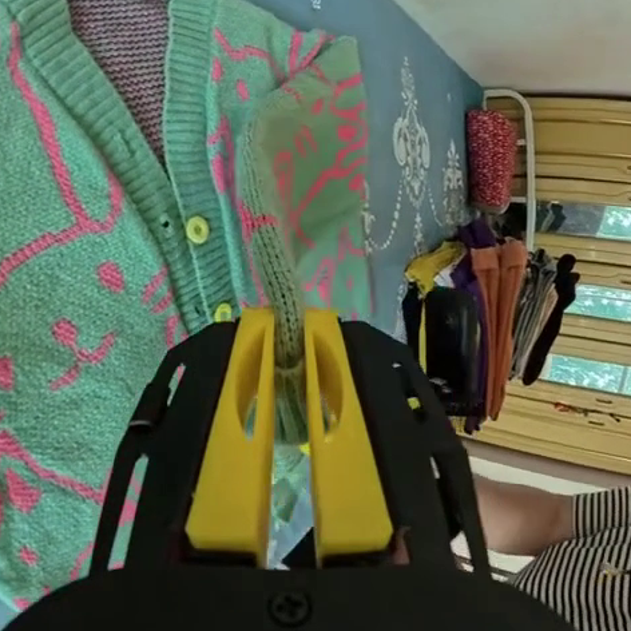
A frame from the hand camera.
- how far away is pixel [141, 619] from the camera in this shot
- 4.1 centimeters
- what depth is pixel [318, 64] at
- 42.0 centimeters
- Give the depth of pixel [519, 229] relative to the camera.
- 163.2 centimeters
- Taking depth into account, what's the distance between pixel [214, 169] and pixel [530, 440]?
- 240.4 centimeters
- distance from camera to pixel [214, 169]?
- 31.6 centimeters
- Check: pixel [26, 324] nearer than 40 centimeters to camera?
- Yep
